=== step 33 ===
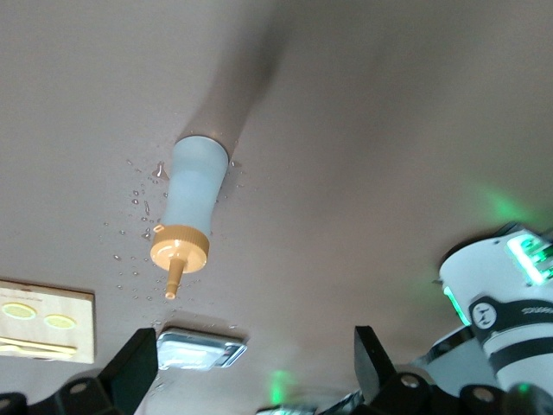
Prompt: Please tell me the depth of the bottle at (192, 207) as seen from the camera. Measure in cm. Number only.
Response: 33.4

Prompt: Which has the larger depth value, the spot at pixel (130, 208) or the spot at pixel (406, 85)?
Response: spot at pixel (130, 208)

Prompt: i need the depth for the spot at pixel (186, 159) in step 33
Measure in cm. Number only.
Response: 38.0

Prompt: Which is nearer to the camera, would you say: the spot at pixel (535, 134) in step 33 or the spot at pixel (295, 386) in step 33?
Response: spot at pixel (535, 134) in step 33

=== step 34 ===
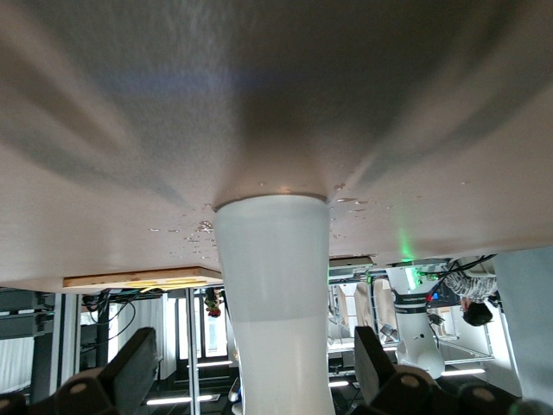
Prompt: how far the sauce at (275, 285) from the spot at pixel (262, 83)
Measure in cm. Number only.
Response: 11.6

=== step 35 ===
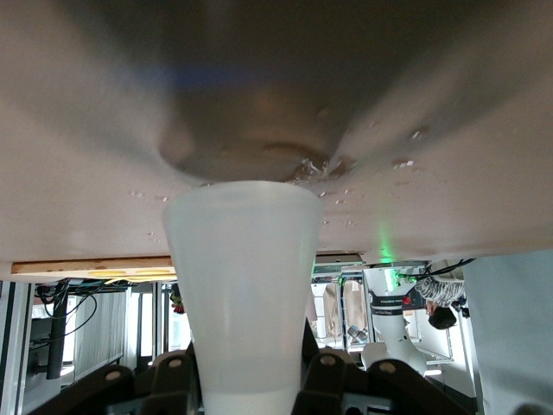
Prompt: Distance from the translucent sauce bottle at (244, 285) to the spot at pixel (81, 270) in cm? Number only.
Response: 48.1

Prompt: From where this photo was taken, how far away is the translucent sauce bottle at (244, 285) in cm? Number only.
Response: 12.6

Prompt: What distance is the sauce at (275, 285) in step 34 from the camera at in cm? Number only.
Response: 17.3

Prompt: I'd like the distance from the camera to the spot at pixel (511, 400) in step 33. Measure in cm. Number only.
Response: 9.6

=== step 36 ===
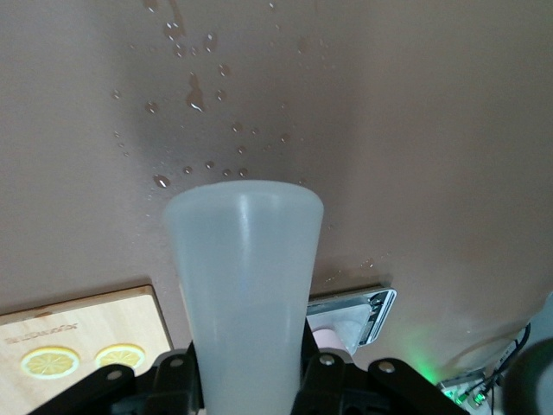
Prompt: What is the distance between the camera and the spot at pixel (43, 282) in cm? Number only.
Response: 35.0

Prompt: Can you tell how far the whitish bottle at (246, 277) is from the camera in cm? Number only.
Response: 12.8

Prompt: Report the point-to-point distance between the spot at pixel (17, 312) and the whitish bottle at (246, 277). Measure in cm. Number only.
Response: 36.4

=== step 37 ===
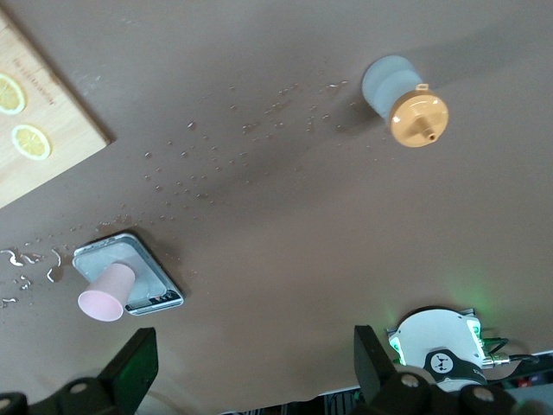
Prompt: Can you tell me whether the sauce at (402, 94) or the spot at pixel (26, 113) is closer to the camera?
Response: sauce at (402, 94)

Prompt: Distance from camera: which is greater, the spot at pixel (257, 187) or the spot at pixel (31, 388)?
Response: spot at pixel (31, 388)

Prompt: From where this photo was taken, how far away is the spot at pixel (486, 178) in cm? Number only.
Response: 52.3

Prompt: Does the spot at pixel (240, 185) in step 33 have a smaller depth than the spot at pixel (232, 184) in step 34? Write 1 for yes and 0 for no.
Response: 0

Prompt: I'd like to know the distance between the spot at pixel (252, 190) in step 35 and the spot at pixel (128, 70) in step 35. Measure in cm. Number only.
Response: 5.9

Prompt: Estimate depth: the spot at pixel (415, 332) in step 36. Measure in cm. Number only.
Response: 68.1

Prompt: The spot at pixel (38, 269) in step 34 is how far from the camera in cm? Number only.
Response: 41.9

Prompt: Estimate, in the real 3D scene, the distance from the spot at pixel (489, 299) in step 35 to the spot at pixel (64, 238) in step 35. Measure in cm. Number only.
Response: 207.7

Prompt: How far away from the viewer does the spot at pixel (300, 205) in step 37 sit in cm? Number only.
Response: 57.9

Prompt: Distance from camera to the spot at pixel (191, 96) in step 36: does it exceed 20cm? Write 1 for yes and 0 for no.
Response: 1

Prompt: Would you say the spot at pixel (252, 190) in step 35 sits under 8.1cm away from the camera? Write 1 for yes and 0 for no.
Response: 0

